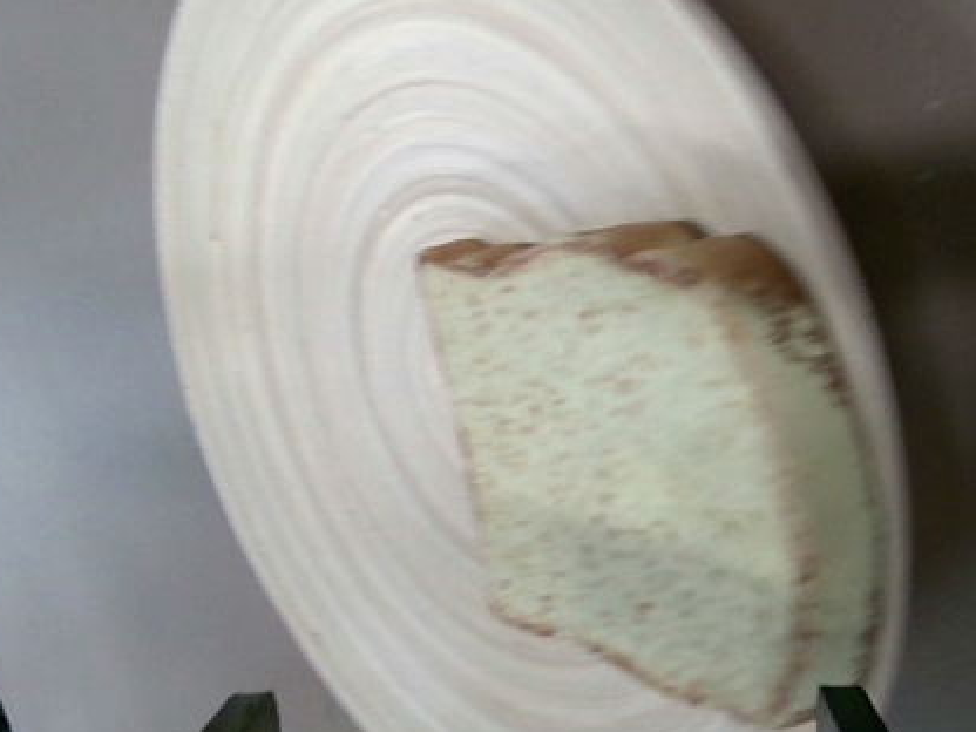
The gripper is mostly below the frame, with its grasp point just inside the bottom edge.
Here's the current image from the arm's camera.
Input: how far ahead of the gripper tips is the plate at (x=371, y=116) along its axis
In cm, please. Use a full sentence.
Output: The along-axis distance from the fingertips to the plate at (x=371, y=116) works out to 12.2 cm.
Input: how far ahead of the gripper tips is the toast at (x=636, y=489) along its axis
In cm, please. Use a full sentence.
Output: The along-axis distance from the fingertips to the toast at (x=636, y=489) works out to 4.3 cm.
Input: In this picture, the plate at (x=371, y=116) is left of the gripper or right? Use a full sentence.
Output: Relative to the end effector, the plate at (x=371, y=116) falls on the left.
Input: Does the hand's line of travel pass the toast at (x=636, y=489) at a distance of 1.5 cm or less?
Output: No
